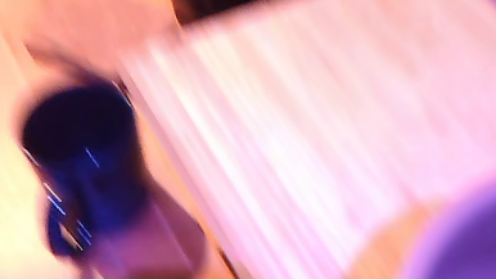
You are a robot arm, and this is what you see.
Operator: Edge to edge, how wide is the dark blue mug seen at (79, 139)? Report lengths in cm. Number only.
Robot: 7.1
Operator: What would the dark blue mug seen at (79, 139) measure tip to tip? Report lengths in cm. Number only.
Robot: 11.9
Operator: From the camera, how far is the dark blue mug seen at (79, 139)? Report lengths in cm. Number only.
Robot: 46.5
